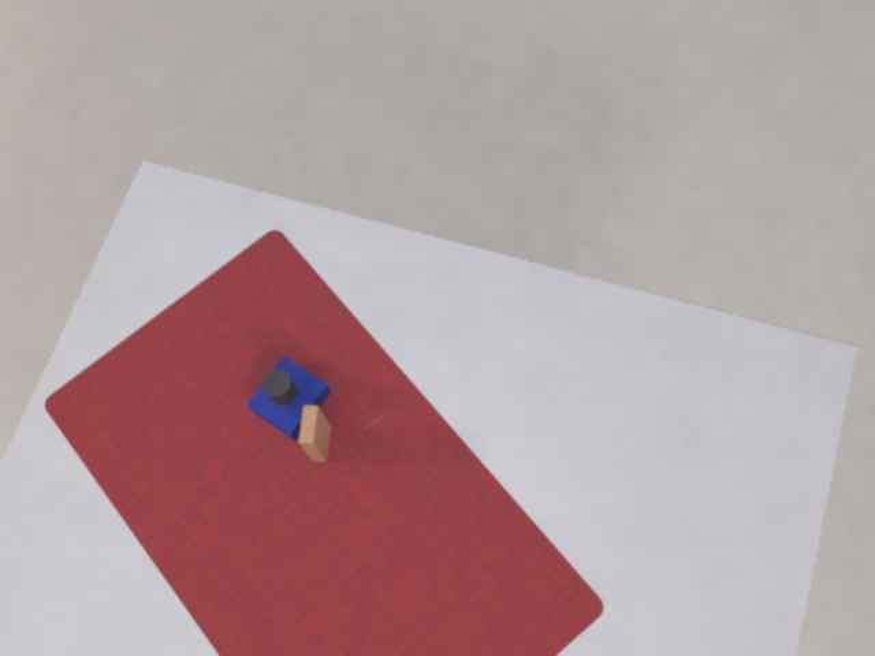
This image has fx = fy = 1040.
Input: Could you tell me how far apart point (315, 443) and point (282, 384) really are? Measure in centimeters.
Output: 7.2
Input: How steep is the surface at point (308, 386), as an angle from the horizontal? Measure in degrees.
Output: 0
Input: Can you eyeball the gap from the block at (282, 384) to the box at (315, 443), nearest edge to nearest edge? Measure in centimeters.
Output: 0.9
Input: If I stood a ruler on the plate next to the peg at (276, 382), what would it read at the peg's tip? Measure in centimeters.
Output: 3.0
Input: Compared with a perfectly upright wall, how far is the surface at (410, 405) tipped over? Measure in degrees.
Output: 90
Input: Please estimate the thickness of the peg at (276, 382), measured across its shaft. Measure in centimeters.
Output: 2.8
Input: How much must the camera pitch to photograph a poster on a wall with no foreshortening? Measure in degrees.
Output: 69
